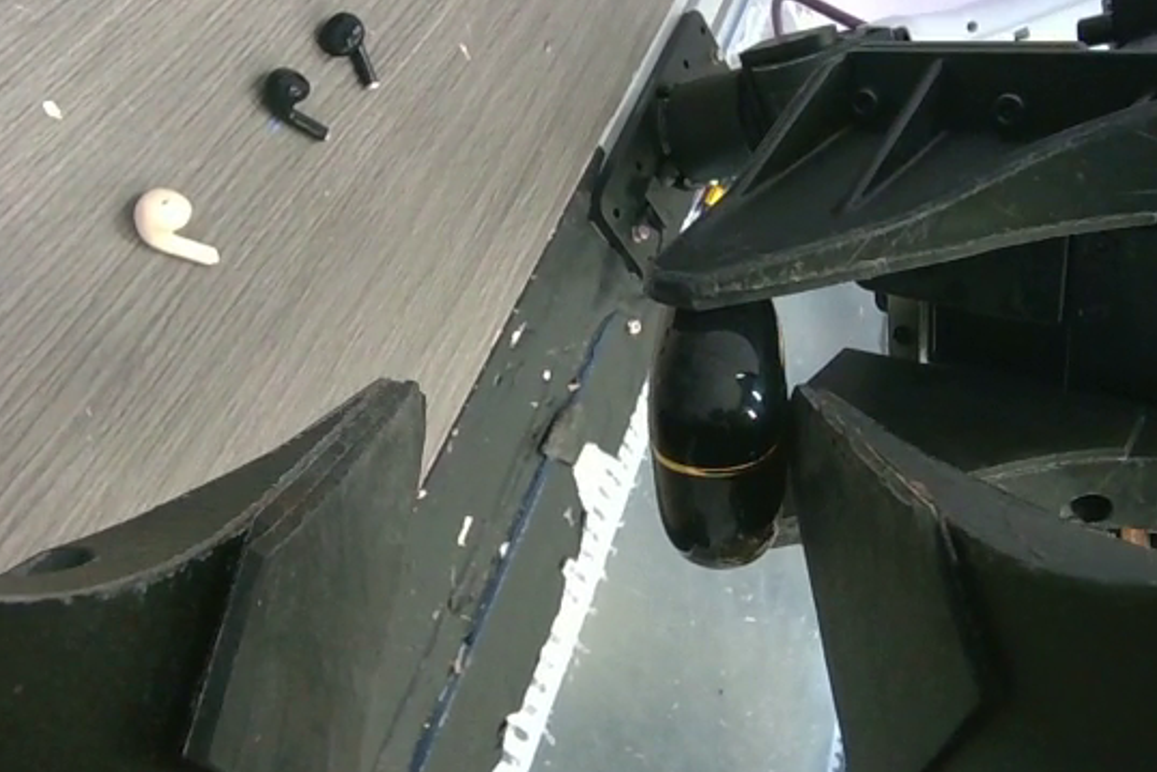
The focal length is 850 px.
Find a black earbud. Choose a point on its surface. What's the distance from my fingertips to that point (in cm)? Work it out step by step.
Where the fingertips would meet: pixel (602, 396), depth: about 14.9 cm
Black earbud: pixel (287, 84), depth: about 30.7 cm
Ahead = object depth - fingertip depth = 30.7 - 14.9 = 15.8 cm
Right of the fingertips: about -11.9 cm
Down from the fingertips: about -9.4 cm
Distance = sqrt(ahead^2 + right^2 + down^2) = sqrt(15.8^2 + (-11.9)^2 + (-9.4)^2) = 21.9 cm
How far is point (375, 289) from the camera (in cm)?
34.3
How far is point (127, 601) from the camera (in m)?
0.059
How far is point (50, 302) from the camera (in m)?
0.245
